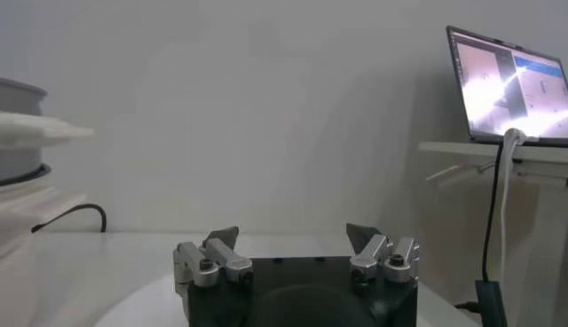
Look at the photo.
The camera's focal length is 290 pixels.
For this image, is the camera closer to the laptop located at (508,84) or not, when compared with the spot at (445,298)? Yes.
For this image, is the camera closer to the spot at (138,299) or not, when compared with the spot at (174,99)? Yes.
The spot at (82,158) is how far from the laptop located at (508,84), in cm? 85.0 cm.
